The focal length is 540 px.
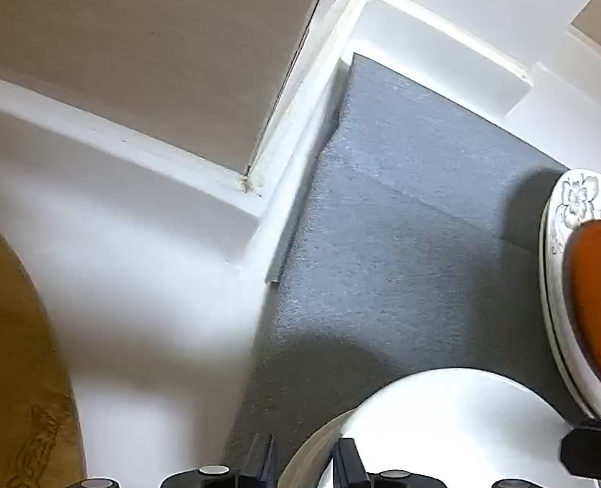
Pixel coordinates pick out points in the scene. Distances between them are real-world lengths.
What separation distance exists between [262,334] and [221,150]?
94 millimetres

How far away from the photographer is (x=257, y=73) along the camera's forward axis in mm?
189

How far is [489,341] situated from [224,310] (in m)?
0.16

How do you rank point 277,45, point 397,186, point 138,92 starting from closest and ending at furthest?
1. point 277,45
2. point 138,92
3. point 397,186

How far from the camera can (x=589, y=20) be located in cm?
45.5

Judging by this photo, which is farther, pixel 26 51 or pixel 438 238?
pixel 438 238

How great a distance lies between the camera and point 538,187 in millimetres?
383

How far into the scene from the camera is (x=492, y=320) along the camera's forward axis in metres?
0.31

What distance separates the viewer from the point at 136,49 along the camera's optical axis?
0.19 meters

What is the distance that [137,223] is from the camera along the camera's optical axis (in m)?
0.26

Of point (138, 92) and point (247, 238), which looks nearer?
point (138, 92)

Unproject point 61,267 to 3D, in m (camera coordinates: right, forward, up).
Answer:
(-0.118, 0.249, -0.009)

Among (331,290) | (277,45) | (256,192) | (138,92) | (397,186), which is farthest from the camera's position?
(397,186)

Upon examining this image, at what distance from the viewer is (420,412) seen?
0.17 metres

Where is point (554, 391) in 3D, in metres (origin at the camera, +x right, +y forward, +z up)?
(0.158, 0.301, -0.087)

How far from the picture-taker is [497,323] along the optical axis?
1.027ft

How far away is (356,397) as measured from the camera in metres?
0.26

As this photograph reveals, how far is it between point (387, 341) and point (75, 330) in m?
0.16

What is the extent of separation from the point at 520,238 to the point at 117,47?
28.3 cm

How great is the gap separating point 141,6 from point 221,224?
0.11 m

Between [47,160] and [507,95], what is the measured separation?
1.092 feet

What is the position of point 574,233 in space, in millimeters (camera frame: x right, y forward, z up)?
(192, 347, 12)

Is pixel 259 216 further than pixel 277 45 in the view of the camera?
Yes
